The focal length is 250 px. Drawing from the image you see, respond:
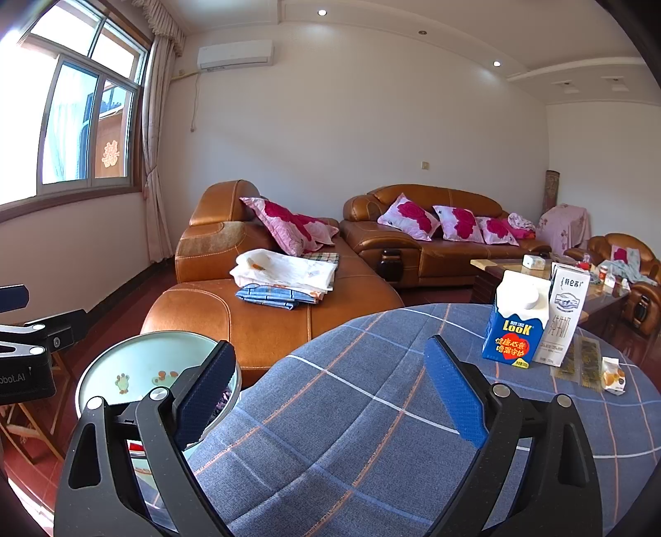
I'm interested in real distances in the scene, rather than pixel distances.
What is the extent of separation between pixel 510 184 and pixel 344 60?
2678 mm

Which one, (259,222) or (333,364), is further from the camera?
(259,222)

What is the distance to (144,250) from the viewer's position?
1985 mm

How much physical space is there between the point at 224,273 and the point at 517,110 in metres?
4.31

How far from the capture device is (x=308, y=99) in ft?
7.11

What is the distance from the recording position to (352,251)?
165.0 centimetres

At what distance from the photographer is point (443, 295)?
1.86 meters

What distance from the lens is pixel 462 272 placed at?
1.89m

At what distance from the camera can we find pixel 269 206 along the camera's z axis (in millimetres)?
1409

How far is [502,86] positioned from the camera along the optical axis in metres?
2.29

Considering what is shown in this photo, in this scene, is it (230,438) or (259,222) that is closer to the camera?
(230,438)

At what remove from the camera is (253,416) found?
0.601 feet

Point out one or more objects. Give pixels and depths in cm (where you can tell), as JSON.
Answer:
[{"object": "tabletop", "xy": [372, 434], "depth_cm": 17.5}, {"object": "white carton", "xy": [564, 314]}, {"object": "small wrapper", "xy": [614, 374]}, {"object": "blue carton", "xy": [517, 326], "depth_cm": 23.5}]

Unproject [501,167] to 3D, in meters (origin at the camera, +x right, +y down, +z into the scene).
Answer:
(2.360, -1.408, 2.651)

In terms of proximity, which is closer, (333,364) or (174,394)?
(174,394)

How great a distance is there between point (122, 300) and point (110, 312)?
0.21 meters

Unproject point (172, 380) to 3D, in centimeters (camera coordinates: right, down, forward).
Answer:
(-24.4, 17.3, 32.3)

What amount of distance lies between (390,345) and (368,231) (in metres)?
1.64
